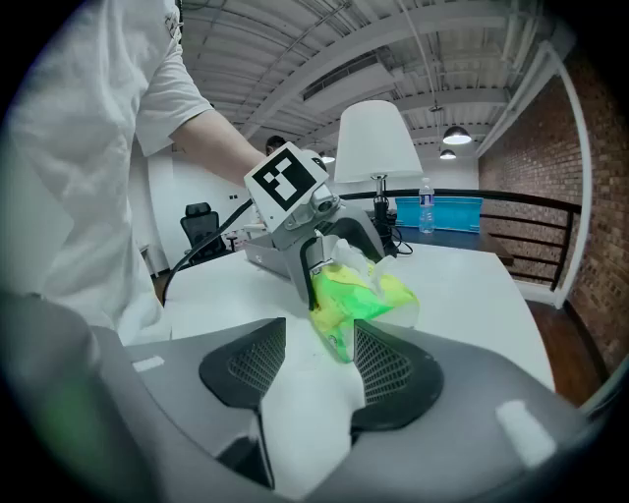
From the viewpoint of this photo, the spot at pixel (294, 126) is 314.1 cm away.
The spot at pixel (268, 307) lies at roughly 22.6 cm from the camera.
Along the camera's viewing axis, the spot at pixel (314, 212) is 16.8 cm out.
